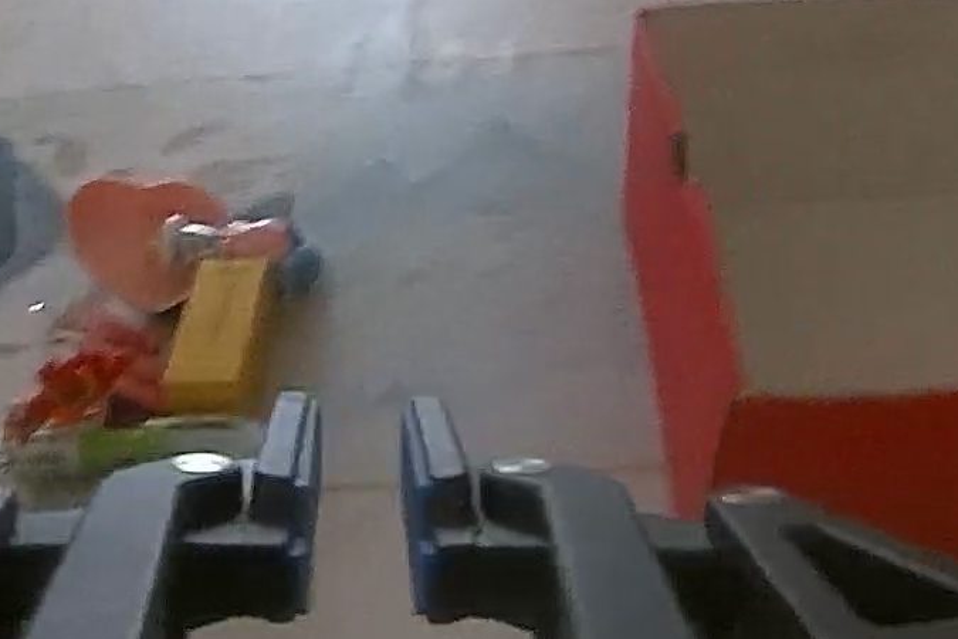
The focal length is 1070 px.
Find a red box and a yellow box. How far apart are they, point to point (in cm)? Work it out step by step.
Red box: at (934, 243), depth ≈ 43.6 cm
Yellow box: at (216, 358), depth ≈ 39.7 cm
Difference across the image ≈ 31.9 cm
Depth difference = 43.6 - 39.7 = 3.9 cm
Straight-line distance = √(difference across the image² + depth difference²) = √(31.9² + 3.9²) = 32.1 cm
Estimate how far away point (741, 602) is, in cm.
7.7
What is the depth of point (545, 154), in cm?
52.6
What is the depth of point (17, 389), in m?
0.437
